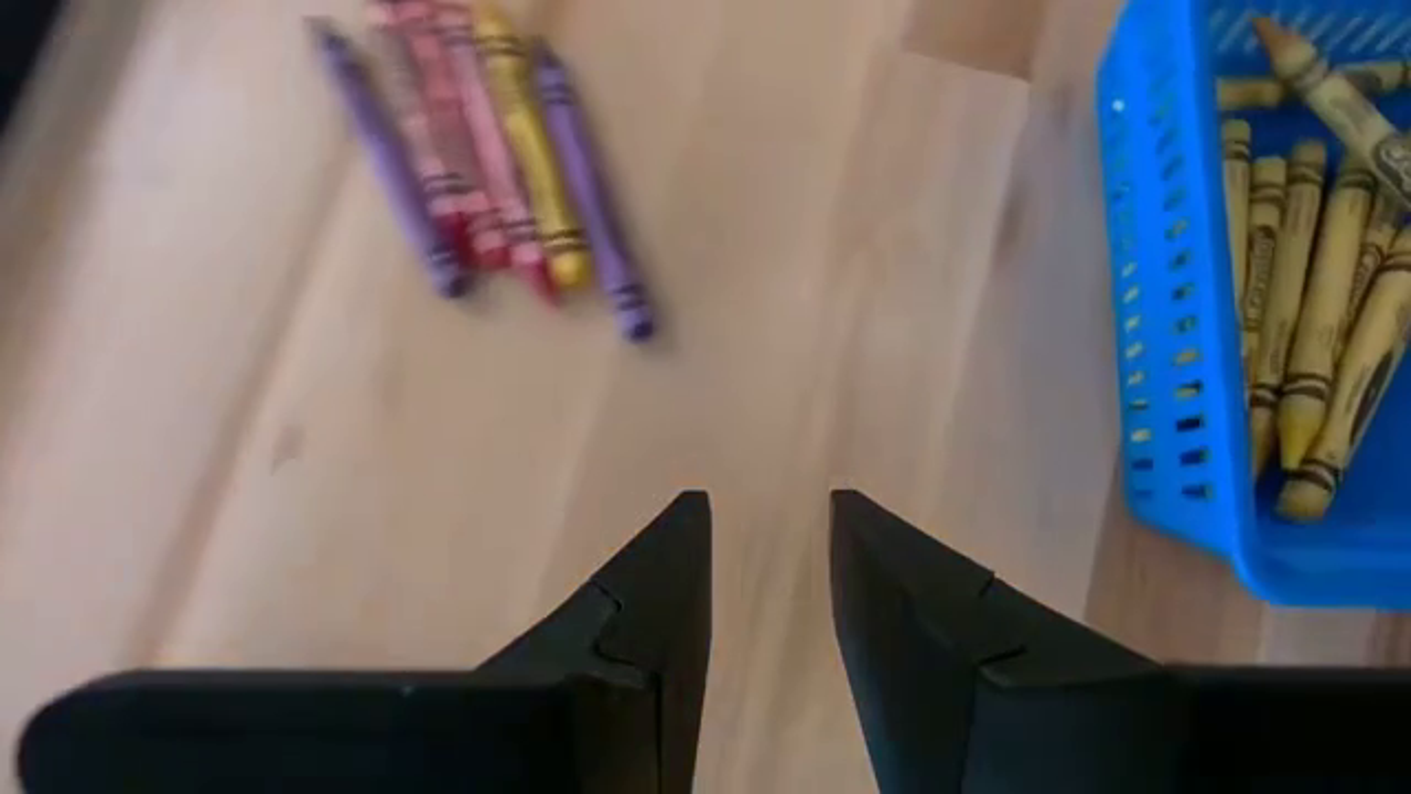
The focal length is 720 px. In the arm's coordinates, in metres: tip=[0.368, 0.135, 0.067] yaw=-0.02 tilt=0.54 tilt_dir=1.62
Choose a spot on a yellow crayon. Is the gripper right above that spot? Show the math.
Yellow crayon: at (1310, 153)
Going straight down, the gripper lands at: (763, 533)
Gap right in the picture ≈ 0.143 m
Gap up in the picture ≈ 0.096 m
Picture right, in the arm's axes = (cos(yaw), sin(yaw)) = (cos(-0.02), sin(-0.02)) = (1.000, -0.020)
Picture up, in the arm's axes = (-sin(yaw), cos(yaw)) = (0.020, 1.000)
Move = gap right × picture right + gap up × picture up = 0.143 × (1.000, -0.020) + 0.096 × (0.020, 1.000) = (0.145, 0.093) m
New position = tip + move = (0.368, 0.135) + (0.145, 0.093) = (0.513, 0.228) m
Distance to move = √(0.145² + 0.093²) = 0.172 m
Lined up (within 0.02 m)? 0.172 ≥ 0.02, so no
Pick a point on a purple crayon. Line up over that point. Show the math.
Purple crayon: at (620, 279)
Going straight down, the gripper lands at: (763, 533)
Gap right in the picture ≈ -0.037 m
Gap up in the picture ≈ 0.065 m
Picture right, in the arm's axes = (cos(yaw), sin(yaw)) = (cos(-0.02), sin(-0.02)) = (1.000, -0.020)
Picture up, in the arm's axes = (-sin(yaw), cos(yaw)) = (0.020, 1.000)
Move = gap right × picture right + gap up × picture up = -0.037 × (1.000, -0.020) + 0.065 × (0.020, 1.000) = (-0.036, 0.066) m
New position = tip + move = (0.368, 0.135) + (-0.036, 0.066) = (0.332, 0.201) m
Distance to move = √((-0.036)² + 0.066²) = 0.075 m
Lined up before moving (within 0.02 m)? 0.075 ≥ 0.02, so no
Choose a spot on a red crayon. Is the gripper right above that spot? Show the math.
Red crayon: at (424, 40)
Going straight down, the gripper lands at: (763, 533)
Gap right in the picture ≈ -0.094 m
Gap up in the picture ≈ 0.136 m
Picture right, in the arm's axes = (cos(yaw), sin(yaw)) = (cos(-0.02), sin(-0.02)) = (1.000, -0.020)
Picture up, in the arm's axes = (-sin(yaw), cos(yaw)) = (0.020, 1.000)
Move = gap right × picture right + gap up × picture up = -0.094 × (1.000, -0.020) + 0.136 × (0.020, 1.000) = (-0.091, 0.138) m
New position = tip + move = (0.368, 0.135) + (-0.091, 0.138) = (0.277, 0.273) m
Distance to move = √((-0.091)² + 0.138²) = 0.165 m
Lined up (within 0.02 m)? 0.165 ≥ 0.02, so no
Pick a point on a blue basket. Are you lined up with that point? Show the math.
Blue basket: at (1334, 563)
Going straight down, the gripper lands at: (763, 533)
Gap right in the picture ≈ 0.106 m
Gap up in the picture ≈ -0.007 m
Picture right, in the arm's axes = (cos(yaw), sin(yaw)) = (cos(-0.02), sin(-0.02)) = (1.000, -0.020)
Picture up, in the arm's axes = (-sin(yaw), cos(yaw)) = (0.020, 1.000)
Move = gap right × picture right + gap up × picture up = 0.106 × (1.000, -0.020) + (-0.007) × (0.020, 1.000) = (0.106, -0.009) m
New position = tip + move = (0.368, 0.135) + (0.106, -0.009) = (0.474, 0.126) m
Distance to move = √(0.106² + (-0.009)²) = 0.106 m
Lined up (within 0.02 m)? 0.106 ≥ 0.02, so no
